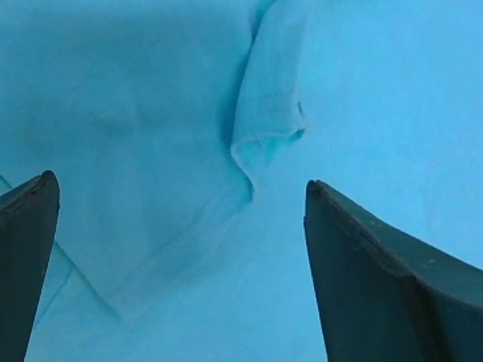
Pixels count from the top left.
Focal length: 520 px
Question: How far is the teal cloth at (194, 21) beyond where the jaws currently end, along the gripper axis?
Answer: 114 millimetres

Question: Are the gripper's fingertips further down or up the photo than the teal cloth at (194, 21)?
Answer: down

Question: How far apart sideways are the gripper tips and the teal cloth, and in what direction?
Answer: right 2 millimetres

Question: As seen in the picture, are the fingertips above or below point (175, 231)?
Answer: above

